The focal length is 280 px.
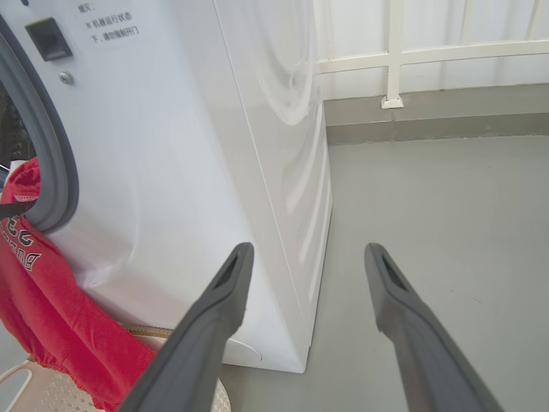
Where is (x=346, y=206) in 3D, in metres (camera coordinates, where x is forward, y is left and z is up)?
(0.750, -0.195, -0.003)

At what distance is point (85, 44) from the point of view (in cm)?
16.3

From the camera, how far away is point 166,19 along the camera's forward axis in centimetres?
14.7

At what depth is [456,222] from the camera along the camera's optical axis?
619 mm

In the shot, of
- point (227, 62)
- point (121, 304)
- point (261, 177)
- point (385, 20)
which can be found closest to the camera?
point (227, 62)

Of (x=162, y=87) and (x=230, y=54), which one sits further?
(x=230, y=54)

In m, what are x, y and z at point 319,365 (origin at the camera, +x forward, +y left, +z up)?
(0.436, -0.073, -0.264)

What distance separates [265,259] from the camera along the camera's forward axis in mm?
261

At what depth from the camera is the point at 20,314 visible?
1.175ft

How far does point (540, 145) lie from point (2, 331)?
60.39 inches

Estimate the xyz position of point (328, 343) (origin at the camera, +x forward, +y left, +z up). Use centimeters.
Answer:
(46.3, -9.3, -23.9)

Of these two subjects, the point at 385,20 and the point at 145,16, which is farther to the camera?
the point at 385,20

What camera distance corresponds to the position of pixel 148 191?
22.3 centimetres

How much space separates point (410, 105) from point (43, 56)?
1.102 m

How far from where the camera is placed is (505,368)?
36.6cm

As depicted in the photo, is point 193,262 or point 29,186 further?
point 29,186

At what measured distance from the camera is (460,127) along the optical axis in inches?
35.18

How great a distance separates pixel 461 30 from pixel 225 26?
42.91 inches

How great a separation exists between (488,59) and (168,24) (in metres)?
1.292

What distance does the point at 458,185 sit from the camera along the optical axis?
725 mm

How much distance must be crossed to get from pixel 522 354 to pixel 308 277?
358 mm

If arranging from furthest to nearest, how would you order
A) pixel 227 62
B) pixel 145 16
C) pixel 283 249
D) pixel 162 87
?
pixel 283 249, pixel 227 62, pixel 162 87, pixel 145 16

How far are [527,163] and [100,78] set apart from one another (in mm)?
1002
